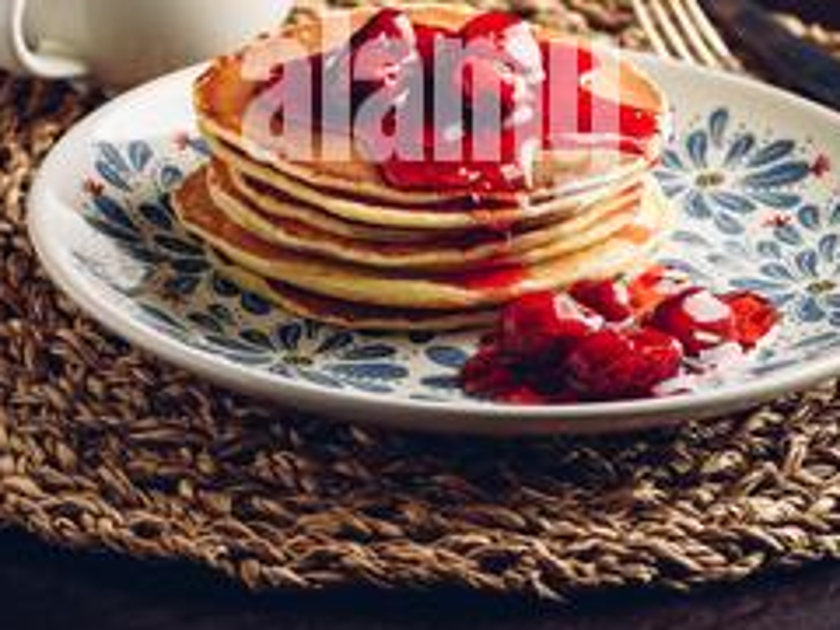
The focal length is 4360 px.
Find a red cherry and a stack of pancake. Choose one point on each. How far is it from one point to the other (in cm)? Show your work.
Red cherry: pixel (624, 365), depth: about 108.7 cm
Stack of pancake: pixel (407, 232), depth: about 112.8 cm
Gap across the image: about 6.3 cm
Depth gap = 112.8 - 108.7 = 4.1 cm
Total distance = sqrt(gap across the image^2 + depth gap^2) = sqrt(6.3^2 + 4.1^2) = 7.5 cm
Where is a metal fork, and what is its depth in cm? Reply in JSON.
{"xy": [680, 22], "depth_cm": 133.6}
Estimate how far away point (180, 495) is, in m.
1.072
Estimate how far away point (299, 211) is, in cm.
113.3
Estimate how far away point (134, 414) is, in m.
1.108
